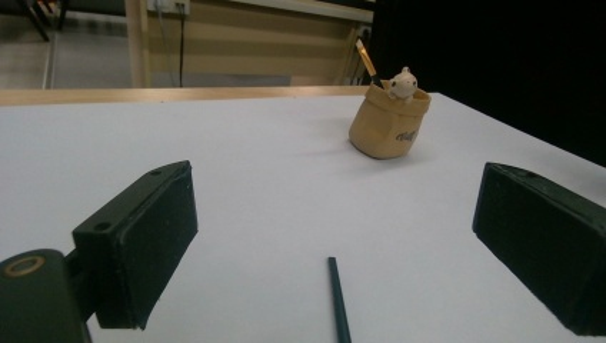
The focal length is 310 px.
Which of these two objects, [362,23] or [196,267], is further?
[362,23]

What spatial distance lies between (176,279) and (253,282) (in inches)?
1.83

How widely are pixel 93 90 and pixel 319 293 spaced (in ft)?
1.377

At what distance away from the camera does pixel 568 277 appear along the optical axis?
6.8cm

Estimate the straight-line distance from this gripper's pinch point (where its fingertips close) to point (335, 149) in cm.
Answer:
26.8

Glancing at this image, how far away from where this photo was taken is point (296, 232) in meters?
0.243

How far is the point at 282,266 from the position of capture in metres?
0.212

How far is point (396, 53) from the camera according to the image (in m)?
1.487

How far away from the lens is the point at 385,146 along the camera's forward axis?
362mm

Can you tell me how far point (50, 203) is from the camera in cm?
21.5

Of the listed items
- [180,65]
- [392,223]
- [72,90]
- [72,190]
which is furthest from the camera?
[180,65]

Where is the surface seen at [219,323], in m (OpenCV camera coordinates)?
(-0.046, 0.084, 0.170)

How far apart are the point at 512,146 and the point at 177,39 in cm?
142.6

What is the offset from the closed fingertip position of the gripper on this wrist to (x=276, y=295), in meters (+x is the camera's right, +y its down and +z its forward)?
(-0.026, 0.075, 0.081)

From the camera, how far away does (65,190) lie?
0.228 m

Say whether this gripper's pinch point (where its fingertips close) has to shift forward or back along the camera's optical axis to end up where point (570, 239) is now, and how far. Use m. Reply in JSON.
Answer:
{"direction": "back", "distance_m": 0.044}

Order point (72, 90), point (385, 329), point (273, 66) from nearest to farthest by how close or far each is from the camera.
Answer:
point (385, 329) → point (72, 90) → point (273, 66)

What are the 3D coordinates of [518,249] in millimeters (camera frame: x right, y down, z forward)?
(57, 21, 82)

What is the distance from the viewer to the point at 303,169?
32.4 centimetres

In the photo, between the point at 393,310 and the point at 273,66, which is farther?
the point at 273,66

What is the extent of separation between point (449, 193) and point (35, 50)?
3007 millimetres

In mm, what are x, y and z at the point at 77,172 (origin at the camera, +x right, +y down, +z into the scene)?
(-181, 0, 248)

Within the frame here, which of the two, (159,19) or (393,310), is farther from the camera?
(159,19)

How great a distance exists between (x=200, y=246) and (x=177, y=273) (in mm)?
26

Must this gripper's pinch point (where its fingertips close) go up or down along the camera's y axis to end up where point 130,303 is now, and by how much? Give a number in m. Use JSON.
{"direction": "down", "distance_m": 0.026}

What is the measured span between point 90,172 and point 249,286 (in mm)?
167

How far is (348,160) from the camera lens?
35.9cm
